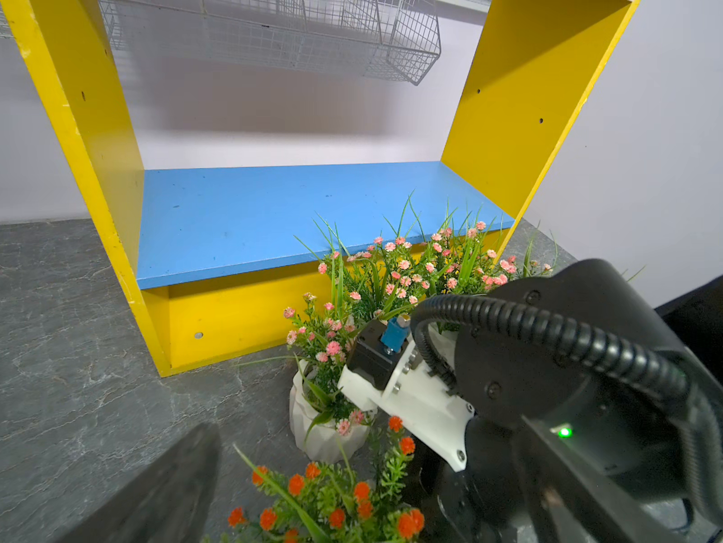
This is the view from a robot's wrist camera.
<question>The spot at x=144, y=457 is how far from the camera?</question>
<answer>~11.6 inches.</answer>
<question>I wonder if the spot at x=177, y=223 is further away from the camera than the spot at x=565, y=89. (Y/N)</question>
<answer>N.</answer>
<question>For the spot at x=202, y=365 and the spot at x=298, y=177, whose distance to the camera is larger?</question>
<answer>The spot at x=298, y=177.</answer>
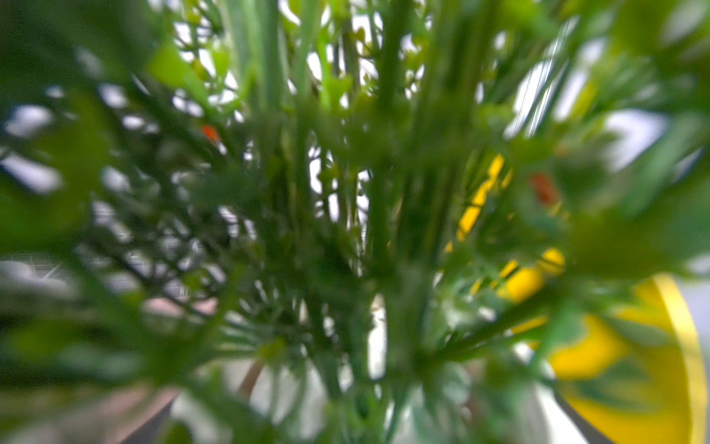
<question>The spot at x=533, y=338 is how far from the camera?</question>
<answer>~3.0 inches.</answer>
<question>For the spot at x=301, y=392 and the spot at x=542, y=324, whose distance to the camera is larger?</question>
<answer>The spot at x=301, y=392.</answer>
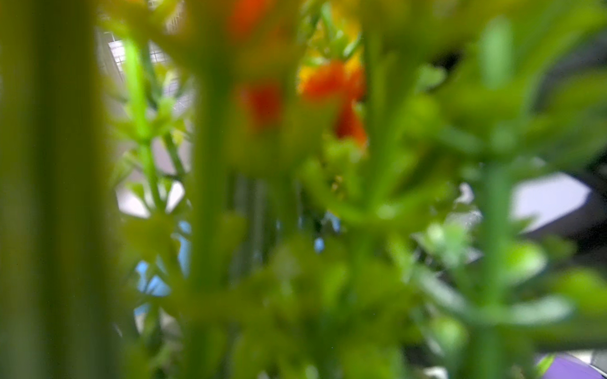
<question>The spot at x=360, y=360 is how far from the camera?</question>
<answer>~2.7 inches.</answer>
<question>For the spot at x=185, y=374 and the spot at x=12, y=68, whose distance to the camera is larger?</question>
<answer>The spot at x=185, y=374.</answer>
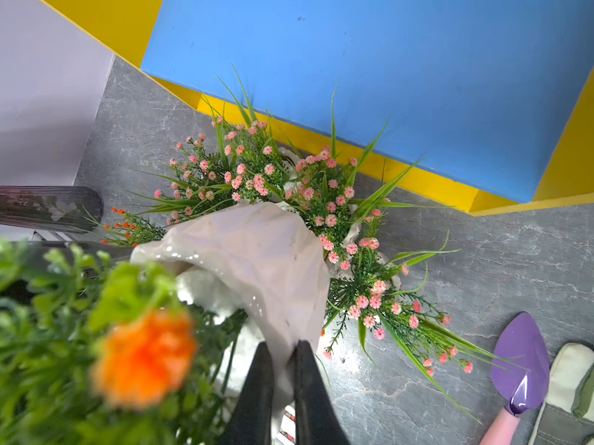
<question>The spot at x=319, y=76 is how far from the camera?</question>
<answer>~10.8 inches.</answer>
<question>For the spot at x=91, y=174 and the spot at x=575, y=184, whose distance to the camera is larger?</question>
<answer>The spot at x=91, y=174.</answer>
